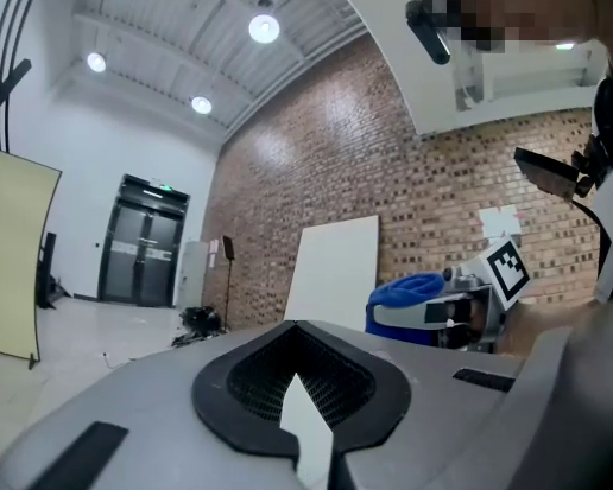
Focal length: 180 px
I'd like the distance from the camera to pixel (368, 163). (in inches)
69.6 in
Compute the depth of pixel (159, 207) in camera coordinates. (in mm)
3860 mm
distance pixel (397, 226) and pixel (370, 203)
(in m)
0.358 m
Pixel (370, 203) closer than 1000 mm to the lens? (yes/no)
no
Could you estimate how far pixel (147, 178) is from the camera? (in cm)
351.1 cm
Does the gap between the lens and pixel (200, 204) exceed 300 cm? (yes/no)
yes
